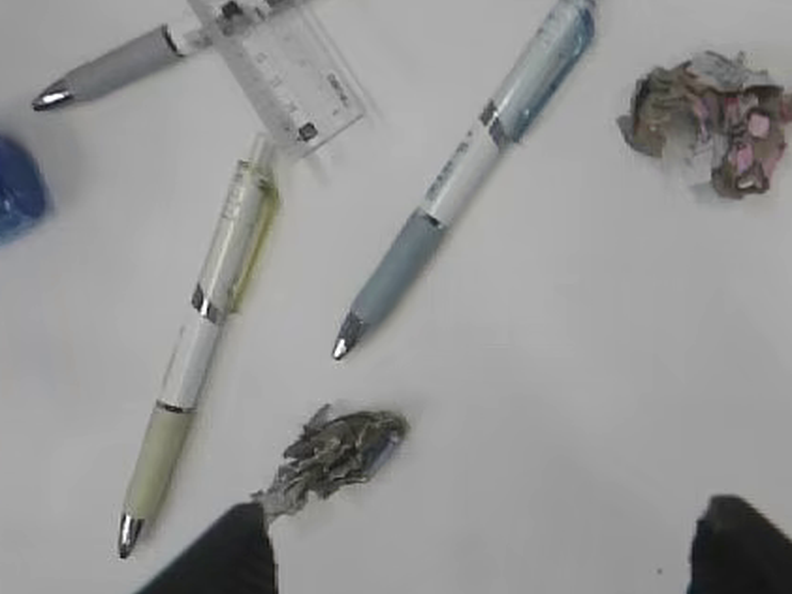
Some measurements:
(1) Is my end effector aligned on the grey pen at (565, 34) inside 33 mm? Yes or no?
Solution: No.
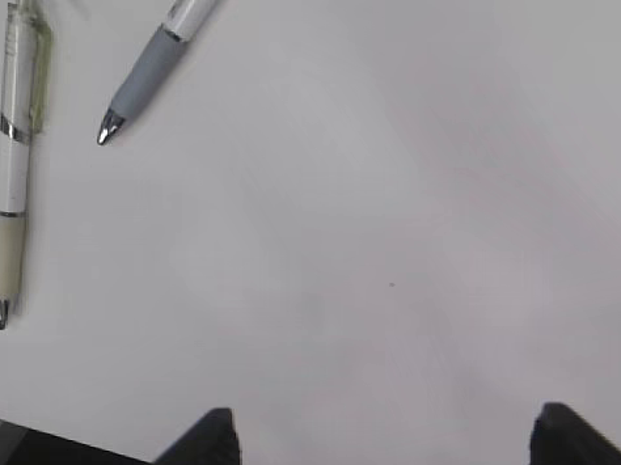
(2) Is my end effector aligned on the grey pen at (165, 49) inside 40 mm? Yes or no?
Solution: No.
